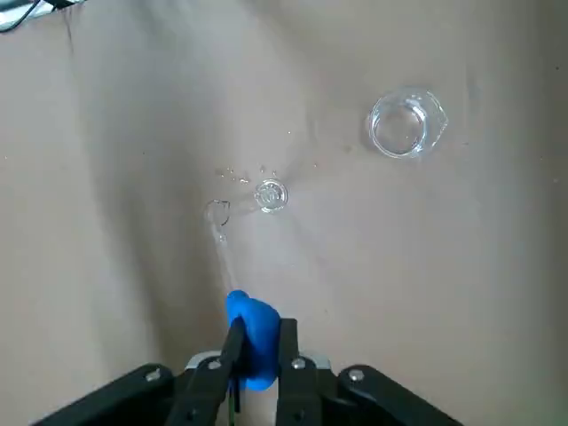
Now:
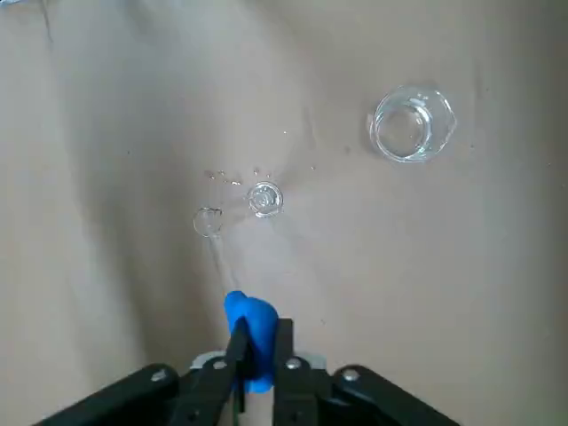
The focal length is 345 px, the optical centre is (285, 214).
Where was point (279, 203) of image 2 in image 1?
[284, 199]
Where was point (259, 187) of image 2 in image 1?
[265, 184]
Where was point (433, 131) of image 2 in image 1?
[428, 130]
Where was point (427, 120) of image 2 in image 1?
[423, 119]
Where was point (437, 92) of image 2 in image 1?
[429, 93]
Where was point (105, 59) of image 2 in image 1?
[122, 66]
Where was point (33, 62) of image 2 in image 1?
[56, 71]
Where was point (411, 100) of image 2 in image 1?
[406, 101]
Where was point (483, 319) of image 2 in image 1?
[478, 308]
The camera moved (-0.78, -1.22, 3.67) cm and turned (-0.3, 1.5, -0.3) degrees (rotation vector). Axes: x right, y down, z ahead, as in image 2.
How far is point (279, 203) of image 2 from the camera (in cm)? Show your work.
Match in image 1: (284, 199)
Lens distortion: small
Without the rotation = (284, 199) rotated by (0.3, -1.5, 0.3) degrees = (275, 197)
Disparity in y = 197 - 203 = -6 px, too small to triangulate
Depth by eye ~ 57.5 cm
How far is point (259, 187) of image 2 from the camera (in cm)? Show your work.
Match in image 1: (265, 184)
Lens distortion: small
Without the rotation = (265, 184) rotated by (0.3, -1.5, 0.3) degrees = (256, 182)
Disparity in y = 182 - 187 = -5 px, too small to triangulate
Depth by eye ~ 57.7 cm
